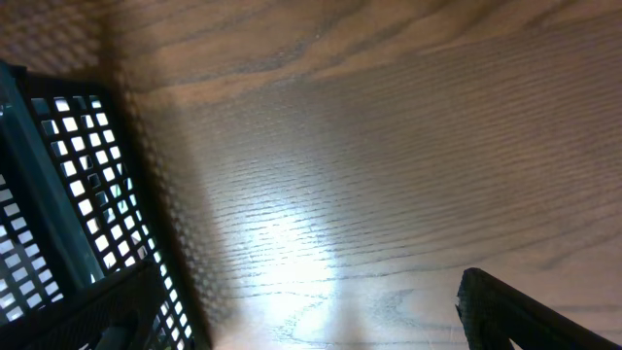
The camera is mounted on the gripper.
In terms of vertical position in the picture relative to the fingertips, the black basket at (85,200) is further up.
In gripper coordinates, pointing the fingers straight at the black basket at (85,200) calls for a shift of 13.4 cm left and 2.2 cm down.
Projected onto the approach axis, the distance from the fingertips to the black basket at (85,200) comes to 9.1 cm.
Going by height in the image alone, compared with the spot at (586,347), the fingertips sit higher.
